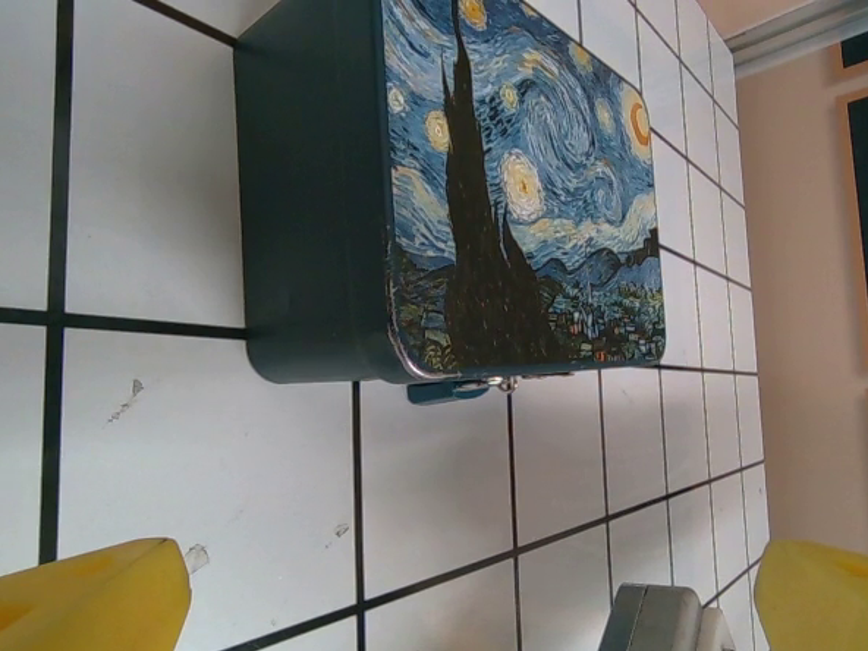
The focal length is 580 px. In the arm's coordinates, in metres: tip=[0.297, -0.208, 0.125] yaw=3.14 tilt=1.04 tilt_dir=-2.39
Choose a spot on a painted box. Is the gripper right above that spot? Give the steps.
Painted box: at (452, 223)
Where the gripper would land: (158, 518)
Error right in the image ≈ 0.039 m
Error up in the image ≈ 0.081 m
Image right, in the arm's axes = (cos(yaw), sin(yaw)) = (cos(3.14), sin(3.14)) = (-1.000, 0.002)
Image up, in the arm's axes = (-sin(yaw), cos(yaw)) = (-0.002, -1.000)
Move = error right × image right + error up × image up = 0.039 × (-1.000, 0.002) + 0.081 × (-0.002, -1.000) = (-0.039, -0.081) m
New position = tip + move = (0.297, -0.208) + (-0.039, -0.081) = (0.258, -0.289) m
Length of the move = √((-0.039)² + (-0.081)²) = 0.090 m
Lined up (within 0.02 m)? 0.090 ≥ 0.02, so no
